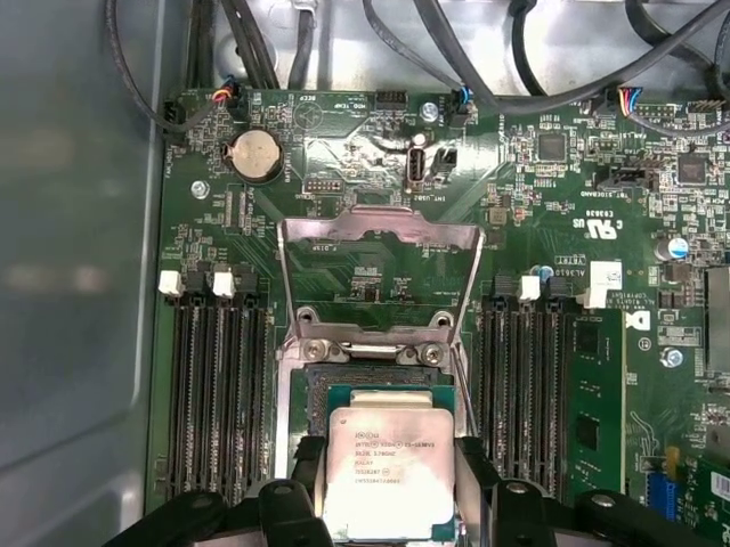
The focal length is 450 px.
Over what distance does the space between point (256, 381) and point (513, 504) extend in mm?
111

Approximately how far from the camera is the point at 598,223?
0.186m

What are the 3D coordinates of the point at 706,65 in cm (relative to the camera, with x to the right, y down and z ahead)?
(14.3, -8.9, 18.6)

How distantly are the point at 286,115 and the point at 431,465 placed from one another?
148 mm

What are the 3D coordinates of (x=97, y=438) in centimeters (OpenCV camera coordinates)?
(-9.0, 5.4, 15.3)

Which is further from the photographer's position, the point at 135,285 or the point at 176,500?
the point at 135,285

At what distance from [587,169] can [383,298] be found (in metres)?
0.101

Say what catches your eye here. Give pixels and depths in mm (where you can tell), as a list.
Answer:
- cpu cover (383, 218)
- grey case wall (69, 285): 136 mm

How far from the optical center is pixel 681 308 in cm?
18.3

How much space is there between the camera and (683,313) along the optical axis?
183 millimetres

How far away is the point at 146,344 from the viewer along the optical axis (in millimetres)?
180

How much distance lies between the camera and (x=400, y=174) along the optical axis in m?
0.188

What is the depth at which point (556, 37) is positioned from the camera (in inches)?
8.04

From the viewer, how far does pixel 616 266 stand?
18.4 centimetres

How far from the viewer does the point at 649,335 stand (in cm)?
18.2

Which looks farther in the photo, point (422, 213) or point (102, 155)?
point (422, 213)

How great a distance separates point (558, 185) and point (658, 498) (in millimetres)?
129

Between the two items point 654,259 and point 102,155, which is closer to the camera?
point 102,155
